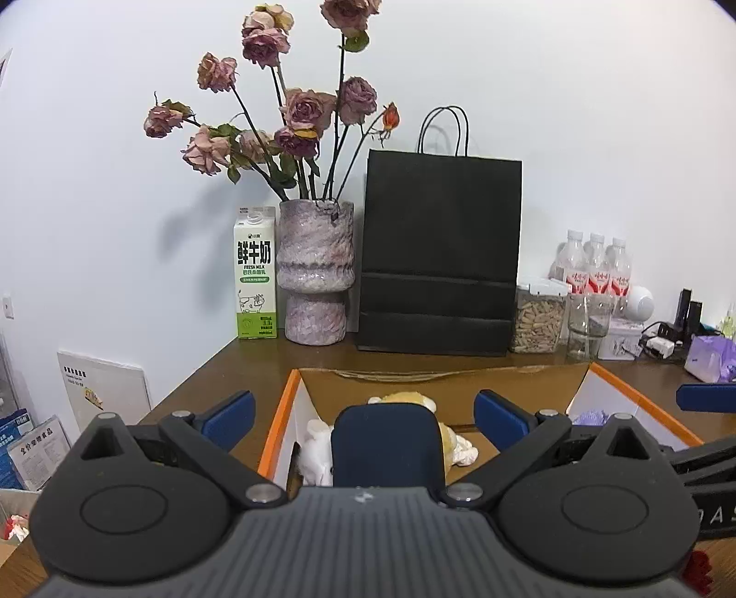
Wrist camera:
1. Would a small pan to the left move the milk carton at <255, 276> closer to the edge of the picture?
No
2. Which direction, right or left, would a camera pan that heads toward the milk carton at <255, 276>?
Left
